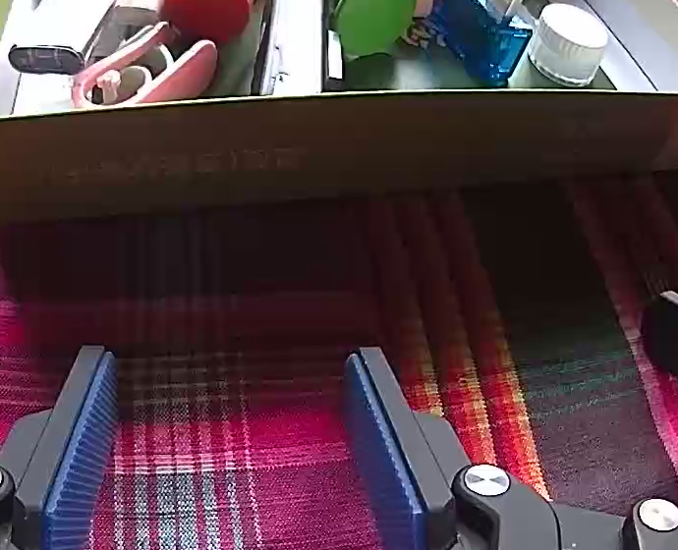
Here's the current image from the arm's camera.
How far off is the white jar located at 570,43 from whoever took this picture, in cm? around 19.1 cm
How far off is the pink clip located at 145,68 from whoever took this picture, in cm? around 15.6 cm
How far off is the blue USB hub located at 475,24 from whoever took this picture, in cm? around 19.1 cm
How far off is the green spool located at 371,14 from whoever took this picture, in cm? around 18.0 cm
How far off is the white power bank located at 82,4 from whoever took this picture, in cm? around 14.7 cm
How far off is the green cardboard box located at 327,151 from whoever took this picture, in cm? around 14.2 cm
